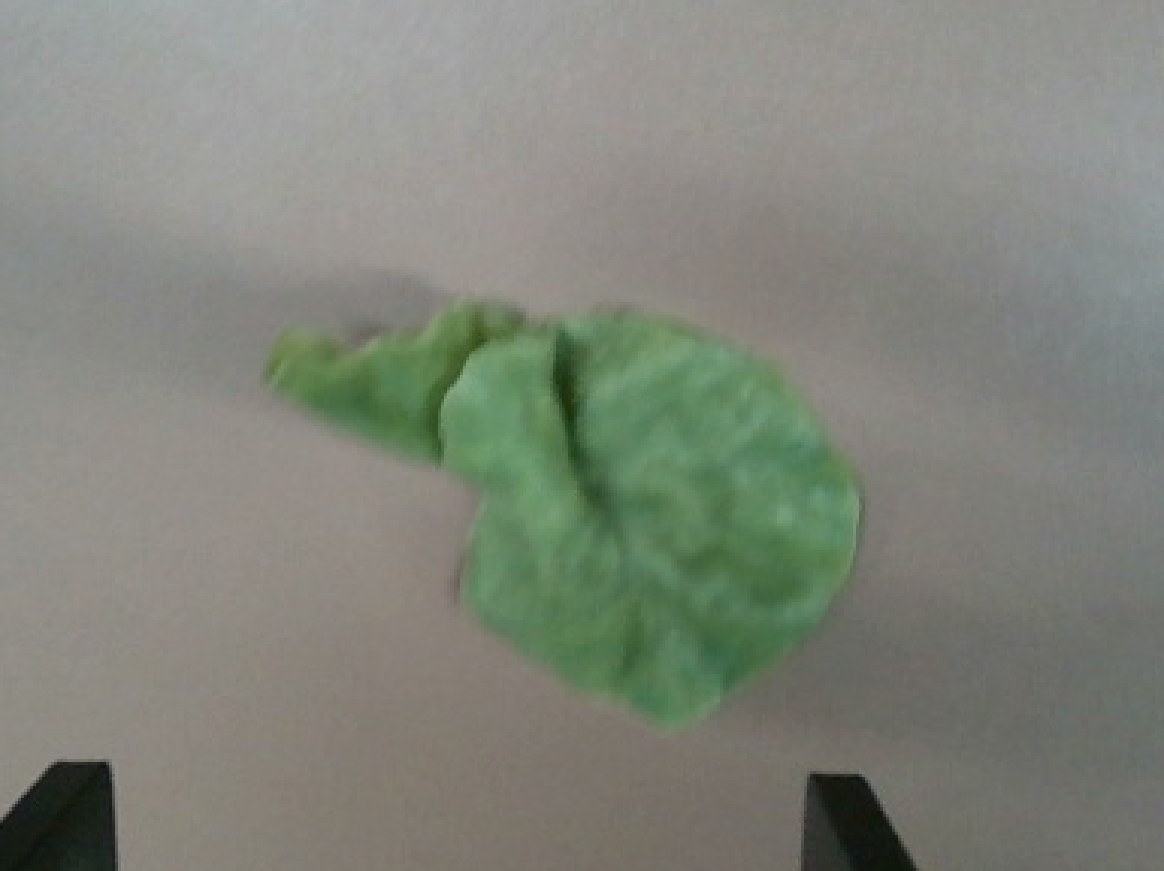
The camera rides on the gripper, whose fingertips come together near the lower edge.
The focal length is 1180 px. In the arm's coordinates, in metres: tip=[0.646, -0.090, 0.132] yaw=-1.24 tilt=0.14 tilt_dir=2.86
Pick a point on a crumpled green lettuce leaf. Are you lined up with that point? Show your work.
Crumpled green lettuce leaf: at (648, 497)
Where the gripper would land: (538, 526)
Offset right in the image: about 0.028 m
Offset up in the image: about 0.007 m
Image right, in the arm's axes = (cos(yaw), sin(yaw)) = (cos(-1.24), sin(-1.24)) = (0.325, -0.946)
Image up, in the arm's axes = (-sin(yaw), cos(yaw)) = (0.946, 0.325)
Move = offset right * image right + offset up * image up = 0.028 * (0.325, -0.946) + 0.007 * (0.946, 0.325) = (0.016, -0.024) m
New position = tip + move = (0.646, -0.090) + (0.016, -0.024) = (0.662, -0.114) m
Length of the move = sqrt(0.016^2 + (-0.024)^2) = 0.029 m
Lined up (within 0.02 m)? 0.029 >= 0.02, so no
